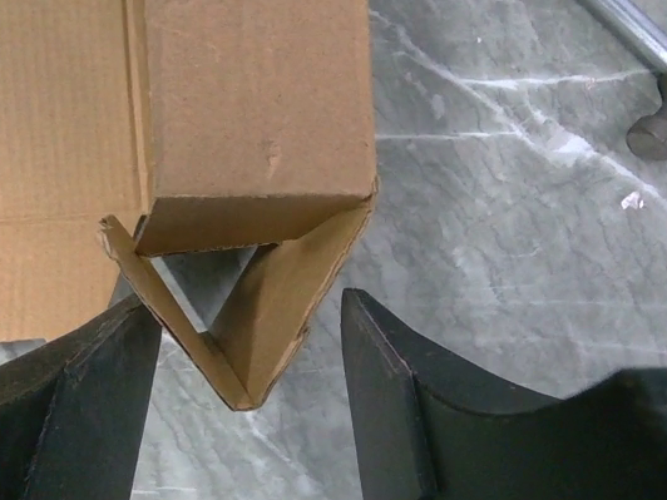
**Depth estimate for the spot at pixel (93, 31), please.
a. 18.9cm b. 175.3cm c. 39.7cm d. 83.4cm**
a.

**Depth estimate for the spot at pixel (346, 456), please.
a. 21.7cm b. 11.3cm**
a.

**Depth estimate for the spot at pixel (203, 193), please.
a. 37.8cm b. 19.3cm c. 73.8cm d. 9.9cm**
d.

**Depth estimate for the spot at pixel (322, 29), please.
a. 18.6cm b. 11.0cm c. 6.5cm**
b.

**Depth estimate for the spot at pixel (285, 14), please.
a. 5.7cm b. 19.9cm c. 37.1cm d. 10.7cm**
d.

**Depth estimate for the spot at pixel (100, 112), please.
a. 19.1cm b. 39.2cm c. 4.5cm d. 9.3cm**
a.

